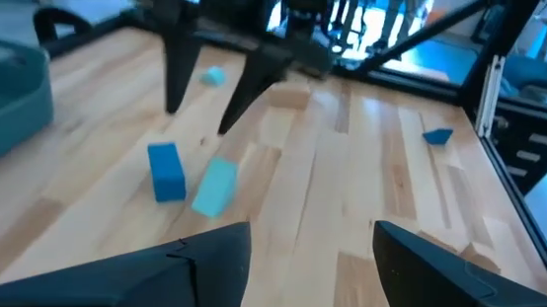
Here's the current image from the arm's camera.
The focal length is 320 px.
If the gripper moves 97cm in the direction it points, is it still short of the tan wooden block at (289,93), or not? Write 1 for yes and 0 for no.
Answer:
0
How far must I push the gripper forward so the fingertips line up with the darker blue block at (168,177) in cm? Number only.
Answer:
20.1
left or right to line up w/ the pale cyan block at (216,189)?
Answer:
left
Estimate how much forward motion is left before the fingertips come level with the pale cyan block at (216,189). I need it in cm. Number only.
Answer:
21.0
sideways move needed to align with the darker blue block at (168,177) in cm? Number only. Positive means right.
Answer:
-12.3
How much should the claw move across and up or down to aim at the tan wooden block at (289,93) in cm? Number only. Positive means right and up.
Answer:
[0.0, 1.2]
